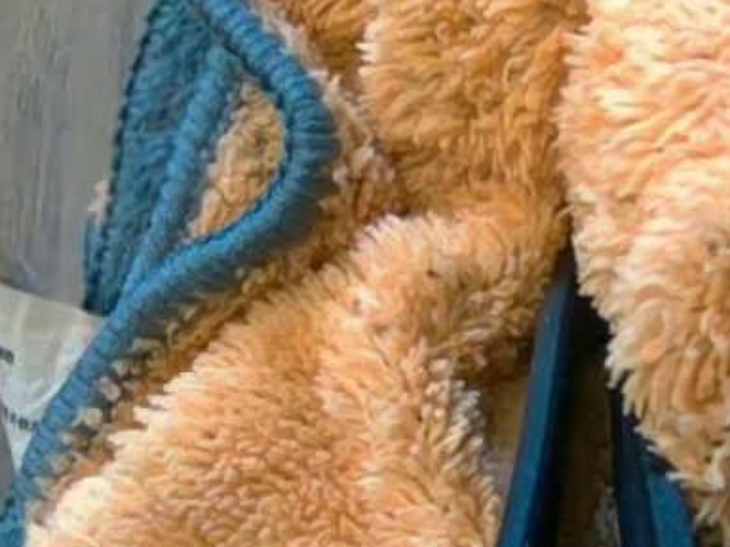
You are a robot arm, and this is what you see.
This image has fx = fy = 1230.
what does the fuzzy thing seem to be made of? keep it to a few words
soft, plush fabric, maybe microfiber
Which of the two, pixel column 46, row 200 or pixel column 350, row 14, is further from the camera? Answer in JSON.
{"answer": "pixel column 46, row 200"}
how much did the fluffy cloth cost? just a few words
can't tell from the photo
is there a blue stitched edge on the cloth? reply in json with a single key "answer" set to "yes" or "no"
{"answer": "yes"}
In this picture, how far from the camera is the small white label at column 29, row 344 (inches)? Answer in JSON.
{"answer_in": 7.4}
What's the range from the camera to pixel column 276, row 46 (inches)? Answer in JSON.
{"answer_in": 5.2}
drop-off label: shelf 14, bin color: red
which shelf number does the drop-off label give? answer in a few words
shelf 14
